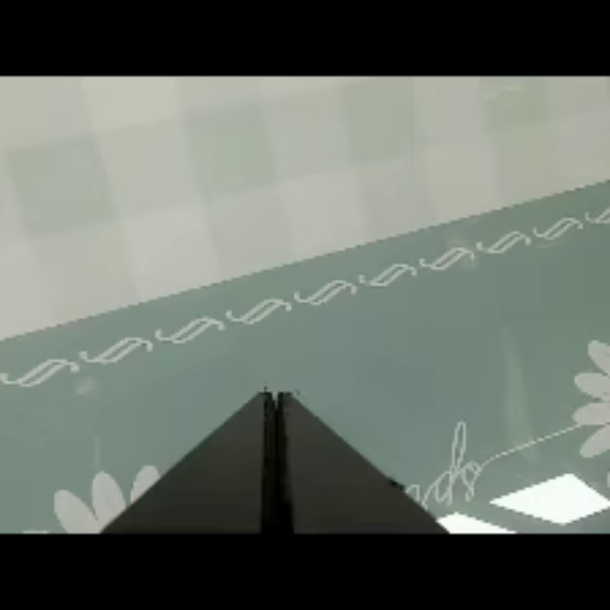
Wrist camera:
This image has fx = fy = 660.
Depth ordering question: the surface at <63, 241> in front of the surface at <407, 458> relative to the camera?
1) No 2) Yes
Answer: 2
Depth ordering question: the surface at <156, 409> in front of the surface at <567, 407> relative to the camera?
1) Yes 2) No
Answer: 1
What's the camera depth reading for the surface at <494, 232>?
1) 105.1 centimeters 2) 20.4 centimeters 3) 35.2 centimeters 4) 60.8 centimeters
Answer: 3
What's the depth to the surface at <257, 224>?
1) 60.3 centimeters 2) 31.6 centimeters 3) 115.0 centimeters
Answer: 2
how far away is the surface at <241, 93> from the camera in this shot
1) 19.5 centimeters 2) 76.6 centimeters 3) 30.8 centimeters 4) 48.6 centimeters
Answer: 3
